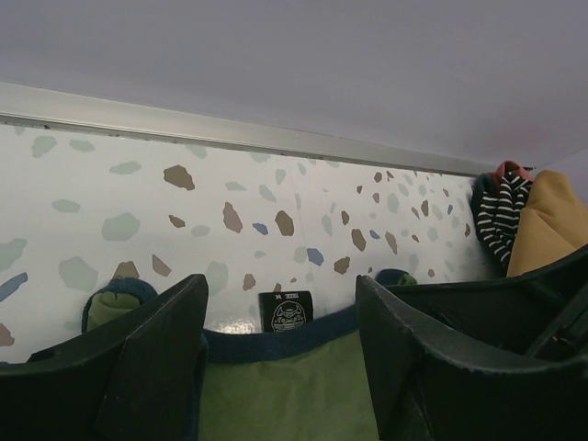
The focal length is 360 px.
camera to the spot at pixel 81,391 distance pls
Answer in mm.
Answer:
The depth of the spot at pixel 81,391 is 61 millimeters.
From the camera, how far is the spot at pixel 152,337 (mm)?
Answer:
The spot at pixel 152,337 lies at roughly 92 millimeters from the camera.
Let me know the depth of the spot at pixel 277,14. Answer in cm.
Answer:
From the lens, the spot at pixel 277,14 is about 19 centimeters away.
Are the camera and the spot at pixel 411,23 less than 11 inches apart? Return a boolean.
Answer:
True
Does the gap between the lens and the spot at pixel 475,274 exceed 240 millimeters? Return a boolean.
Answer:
True
